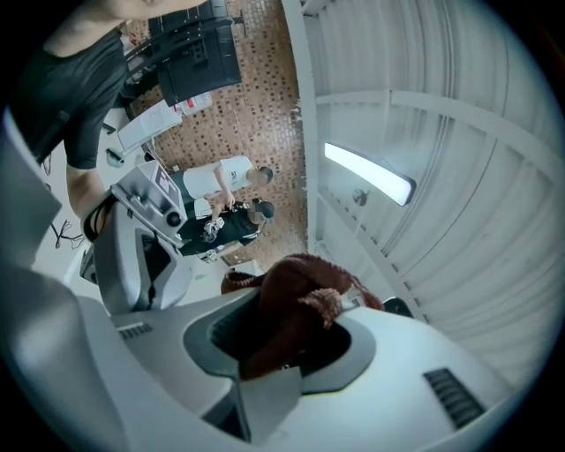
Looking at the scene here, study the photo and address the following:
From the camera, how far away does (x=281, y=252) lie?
144.50 inches

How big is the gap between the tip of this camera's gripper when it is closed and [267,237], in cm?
304.5

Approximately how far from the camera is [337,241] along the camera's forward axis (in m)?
2.73

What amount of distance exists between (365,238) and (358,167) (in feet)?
3.52

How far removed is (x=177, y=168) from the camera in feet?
5.54

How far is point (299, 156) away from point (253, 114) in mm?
939

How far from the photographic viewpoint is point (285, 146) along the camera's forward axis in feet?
6.17

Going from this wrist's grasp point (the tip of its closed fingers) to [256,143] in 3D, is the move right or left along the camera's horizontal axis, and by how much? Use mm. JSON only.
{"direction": "left", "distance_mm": 319}

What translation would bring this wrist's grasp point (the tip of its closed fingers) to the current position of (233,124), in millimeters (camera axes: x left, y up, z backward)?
(606, 1401, -1411)

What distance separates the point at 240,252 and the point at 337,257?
2348mm

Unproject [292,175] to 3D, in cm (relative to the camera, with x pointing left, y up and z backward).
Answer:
(-23.3, 83.9, -223.0)

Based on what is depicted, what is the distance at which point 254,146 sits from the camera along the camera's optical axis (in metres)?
1.78

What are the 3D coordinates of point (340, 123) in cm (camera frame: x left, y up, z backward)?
(-82.7, 136.3, -147.3)

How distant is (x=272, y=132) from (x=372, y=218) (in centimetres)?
179.6

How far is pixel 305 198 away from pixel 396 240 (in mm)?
1772

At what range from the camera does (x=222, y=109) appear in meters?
1.36

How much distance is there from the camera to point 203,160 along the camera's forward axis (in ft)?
5.69

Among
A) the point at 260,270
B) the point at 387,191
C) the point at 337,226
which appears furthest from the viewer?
the point at 260,270

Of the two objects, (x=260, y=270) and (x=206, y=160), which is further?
(x=260, y=270)

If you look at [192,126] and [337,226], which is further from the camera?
[337,226]

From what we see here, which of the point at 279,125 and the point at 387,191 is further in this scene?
the point at 279,125

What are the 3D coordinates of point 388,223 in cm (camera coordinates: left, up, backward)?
(-123.6, 0.2, -126.8)

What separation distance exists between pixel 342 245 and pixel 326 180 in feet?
4.39

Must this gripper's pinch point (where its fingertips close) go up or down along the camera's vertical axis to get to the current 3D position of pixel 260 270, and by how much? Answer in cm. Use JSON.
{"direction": "down", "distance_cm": 137.7}

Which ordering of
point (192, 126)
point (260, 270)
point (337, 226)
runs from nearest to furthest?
point (192, 126), point (337, 226), point (260, 270)

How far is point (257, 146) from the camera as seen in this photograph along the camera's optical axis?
1789 mm

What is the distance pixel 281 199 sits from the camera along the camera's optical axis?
2.51 meters
